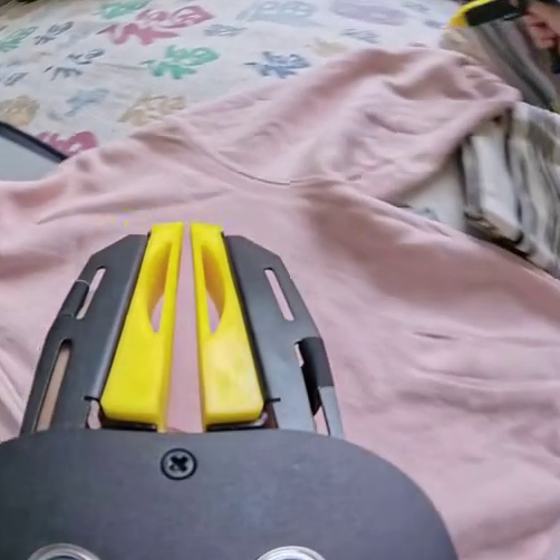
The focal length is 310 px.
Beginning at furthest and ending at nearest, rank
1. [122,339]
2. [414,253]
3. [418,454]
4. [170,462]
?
[414,253] > [418,454] > [122,339] > [170,462]

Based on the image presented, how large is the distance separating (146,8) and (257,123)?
577 mm

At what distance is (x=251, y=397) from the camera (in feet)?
0.232

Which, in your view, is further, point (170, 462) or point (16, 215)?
point (16, 215)

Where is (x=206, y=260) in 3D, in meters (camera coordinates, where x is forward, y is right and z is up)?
(0.107, -0.025, 0.006)

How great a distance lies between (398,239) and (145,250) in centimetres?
20.6

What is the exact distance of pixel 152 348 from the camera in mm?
73

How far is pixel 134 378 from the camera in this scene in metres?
0.067

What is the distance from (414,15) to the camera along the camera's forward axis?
1.826ft

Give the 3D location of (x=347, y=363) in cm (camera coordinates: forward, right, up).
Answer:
(22.3, 4.9, -5.8)

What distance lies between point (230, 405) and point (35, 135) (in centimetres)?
47.2

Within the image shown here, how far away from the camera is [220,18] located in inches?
18.81

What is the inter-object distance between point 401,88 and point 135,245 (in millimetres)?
425

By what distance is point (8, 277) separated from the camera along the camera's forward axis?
208 mm

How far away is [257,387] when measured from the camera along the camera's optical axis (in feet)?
0.239

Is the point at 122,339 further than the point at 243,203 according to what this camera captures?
No

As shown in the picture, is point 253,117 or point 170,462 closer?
point 170,462

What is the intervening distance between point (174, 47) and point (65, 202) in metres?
0.369

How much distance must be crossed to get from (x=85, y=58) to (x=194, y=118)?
0.354 metres

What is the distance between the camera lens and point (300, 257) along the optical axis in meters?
0.251

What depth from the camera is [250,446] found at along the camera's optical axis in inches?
2.20

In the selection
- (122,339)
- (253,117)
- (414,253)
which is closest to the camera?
(122,339)

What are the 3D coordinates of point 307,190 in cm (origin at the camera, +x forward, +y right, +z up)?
(26.8, 2.6, 7.6)
